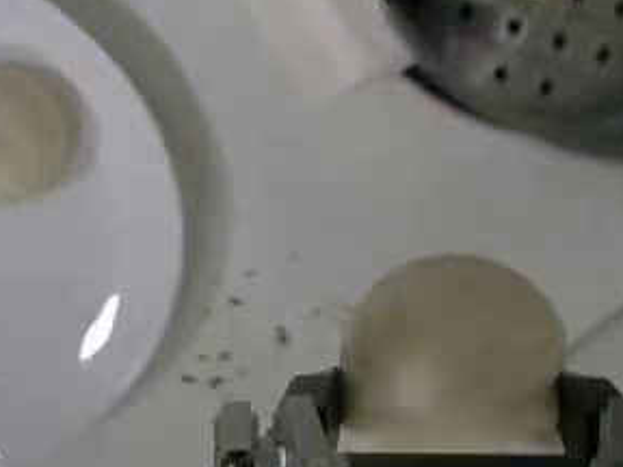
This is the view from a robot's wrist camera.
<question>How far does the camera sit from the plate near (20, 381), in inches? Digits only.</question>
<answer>19.7</answer>
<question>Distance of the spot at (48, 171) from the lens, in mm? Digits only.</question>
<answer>457</answer>
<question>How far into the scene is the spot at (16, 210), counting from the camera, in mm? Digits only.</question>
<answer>466</answer>
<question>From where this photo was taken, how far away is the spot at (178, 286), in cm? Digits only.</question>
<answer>48.7</answer>
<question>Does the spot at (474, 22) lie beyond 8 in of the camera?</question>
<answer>yes</answer>
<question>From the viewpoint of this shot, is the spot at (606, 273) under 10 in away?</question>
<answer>no</answer>
